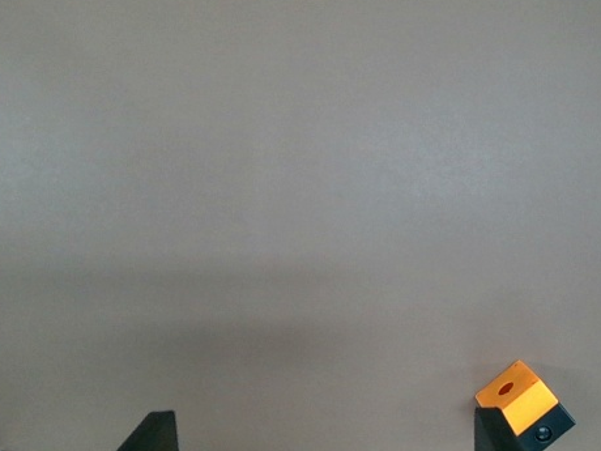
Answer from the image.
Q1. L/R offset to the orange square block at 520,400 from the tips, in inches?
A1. right: 7.4

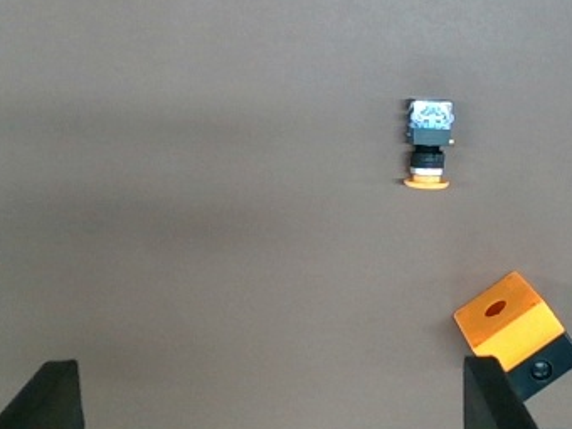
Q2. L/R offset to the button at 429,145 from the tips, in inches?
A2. right: 4.4

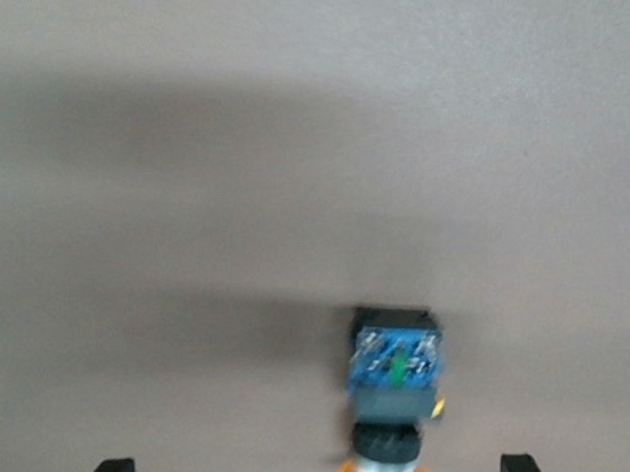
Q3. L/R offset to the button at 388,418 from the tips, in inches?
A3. right: 0.9

